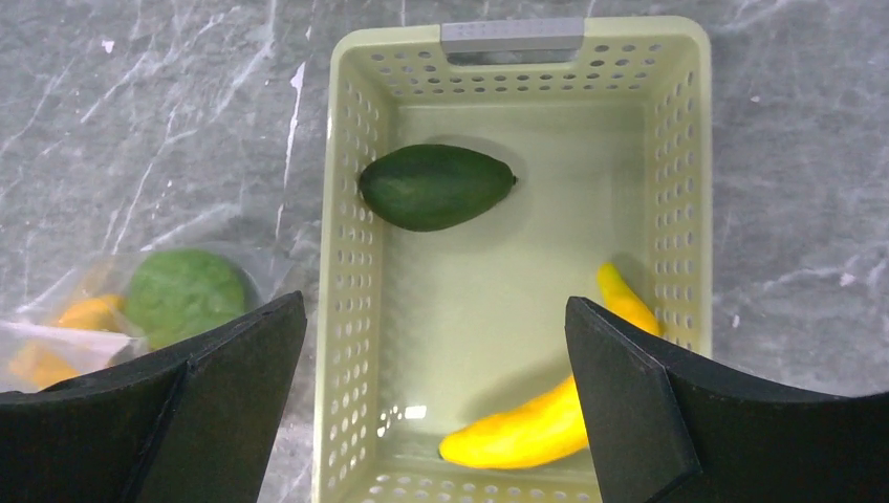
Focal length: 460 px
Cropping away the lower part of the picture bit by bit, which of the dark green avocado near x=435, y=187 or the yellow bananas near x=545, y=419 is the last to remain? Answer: the dark green avocado
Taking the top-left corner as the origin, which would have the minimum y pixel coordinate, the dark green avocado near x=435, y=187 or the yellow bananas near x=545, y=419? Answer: the dark green avocado
